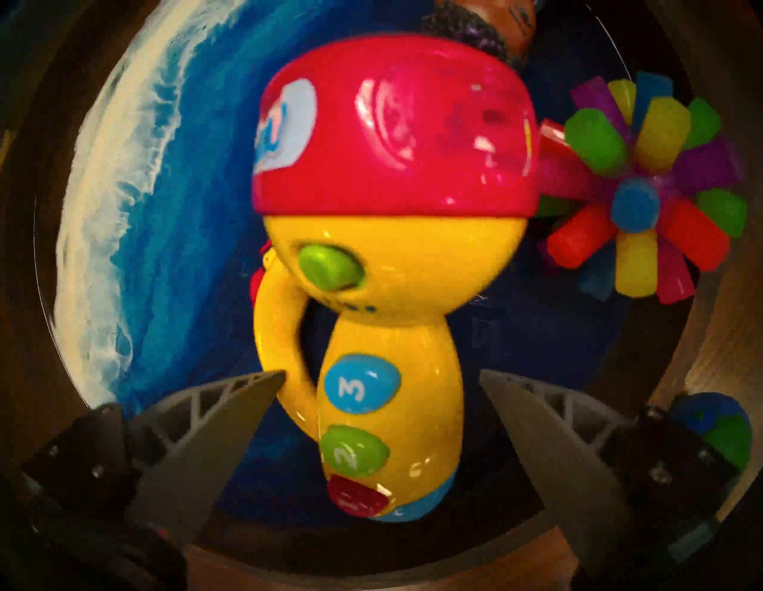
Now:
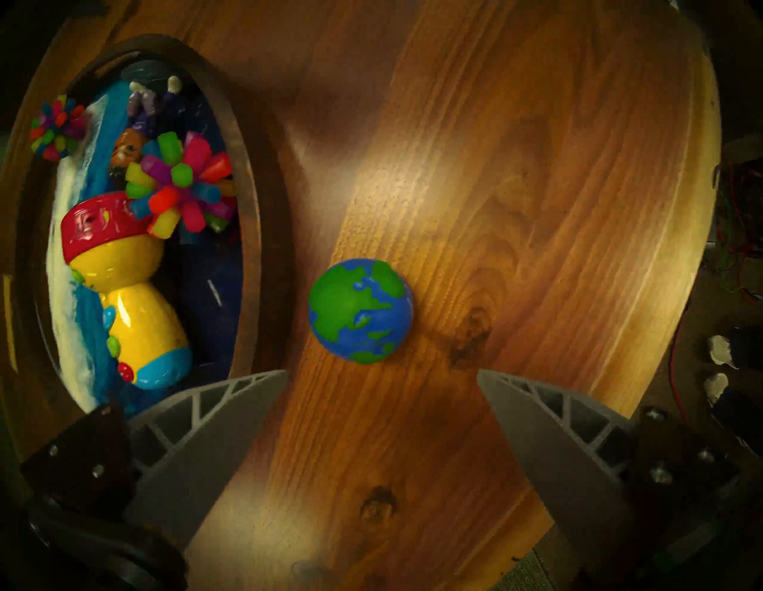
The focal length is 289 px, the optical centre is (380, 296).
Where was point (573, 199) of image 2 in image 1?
out of view
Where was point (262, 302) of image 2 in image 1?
hidden
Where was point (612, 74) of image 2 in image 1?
out of view
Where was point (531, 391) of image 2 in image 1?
on the gripper
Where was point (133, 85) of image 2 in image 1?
out of view
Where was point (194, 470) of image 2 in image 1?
on the gripper
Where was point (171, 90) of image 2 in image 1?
out of view
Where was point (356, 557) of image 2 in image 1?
out of view
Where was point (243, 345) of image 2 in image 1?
hidden
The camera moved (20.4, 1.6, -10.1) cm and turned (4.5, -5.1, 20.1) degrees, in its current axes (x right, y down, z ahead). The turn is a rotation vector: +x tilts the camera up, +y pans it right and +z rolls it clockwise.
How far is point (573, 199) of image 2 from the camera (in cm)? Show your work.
In image 1: out of view, so can't triangulate
Depth by eye ≈ 18.0 cm
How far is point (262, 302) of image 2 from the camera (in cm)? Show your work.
In image 1: hidden, so can't triangulate
Depth by eye ≈ 18.3 cm
